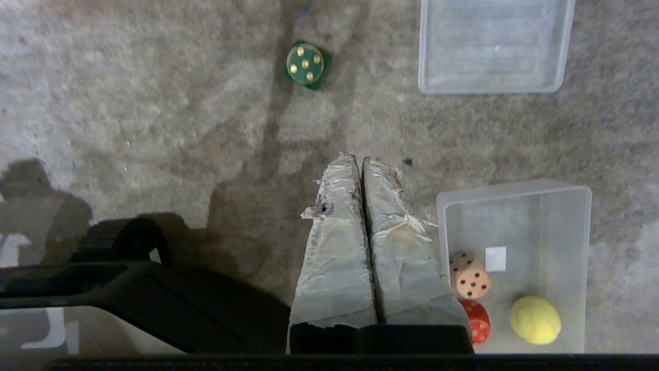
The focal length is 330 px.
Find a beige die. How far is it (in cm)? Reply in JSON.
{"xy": [469, 275], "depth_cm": 46.2}
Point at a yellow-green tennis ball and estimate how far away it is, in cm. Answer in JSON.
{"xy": [535, 319], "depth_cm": 47.0}
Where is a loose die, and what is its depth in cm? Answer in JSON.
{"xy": [307, 63], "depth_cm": 40.1}
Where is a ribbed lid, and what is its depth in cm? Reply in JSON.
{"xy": [493, 46], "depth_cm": 42.7}
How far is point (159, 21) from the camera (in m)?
0.45
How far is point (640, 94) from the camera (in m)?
0.44
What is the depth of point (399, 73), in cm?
44.5
